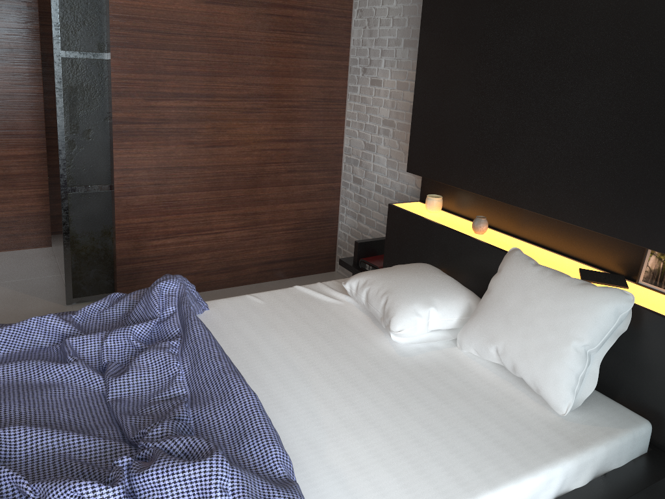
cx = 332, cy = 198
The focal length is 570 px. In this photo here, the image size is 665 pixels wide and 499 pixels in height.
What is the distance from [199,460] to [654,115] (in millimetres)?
1751

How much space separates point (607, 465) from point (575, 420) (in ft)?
0.49

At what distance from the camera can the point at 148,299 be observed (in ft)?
6.58

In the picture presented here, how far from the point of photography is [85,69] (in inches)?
123

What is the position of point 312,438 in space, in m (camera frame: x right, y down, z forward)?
(-0.06, 0.69, 1.66)

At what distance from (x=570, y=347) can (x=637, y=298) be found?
335mm

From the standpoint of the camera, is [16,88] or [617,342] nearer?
[617,342]

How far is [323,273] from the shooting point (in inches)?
162

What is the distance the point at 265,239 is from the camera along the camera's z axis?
12.5ft

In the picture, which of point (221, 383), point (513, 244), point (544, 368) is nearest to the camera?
point (221, 383)

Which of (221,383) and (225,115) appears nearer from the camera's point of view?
(221,383)

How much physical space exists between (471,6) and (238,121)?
62.1 inches

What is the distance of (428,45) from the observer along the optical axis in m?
2.87

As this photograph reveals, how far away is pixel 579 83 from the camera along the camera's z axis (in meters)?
2.16

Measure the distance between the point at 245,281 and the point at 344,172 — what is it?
39.4 inches

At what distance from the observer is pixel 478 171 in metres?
2.64

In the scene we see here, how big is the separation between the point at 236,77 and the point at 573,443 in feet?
8.60

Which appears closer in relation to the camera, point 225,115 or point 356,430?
point 356,430

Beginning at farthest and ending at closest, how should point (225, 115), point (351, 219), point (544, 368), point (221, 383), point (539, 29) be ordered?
point (351, 219)
point (225, 115)
point (539, 29)
point (544, 368)
point (221, 383)

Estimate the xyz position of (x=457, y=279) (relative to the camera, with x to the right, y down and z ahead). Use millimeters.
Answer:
(577, 376, 2648)

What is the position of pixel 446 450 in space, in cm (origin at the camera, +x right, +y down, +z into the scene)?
(33, 72, 164)

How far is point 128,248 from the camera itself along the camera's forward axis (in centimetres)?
337

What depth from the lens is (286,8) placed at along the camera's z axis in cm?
352
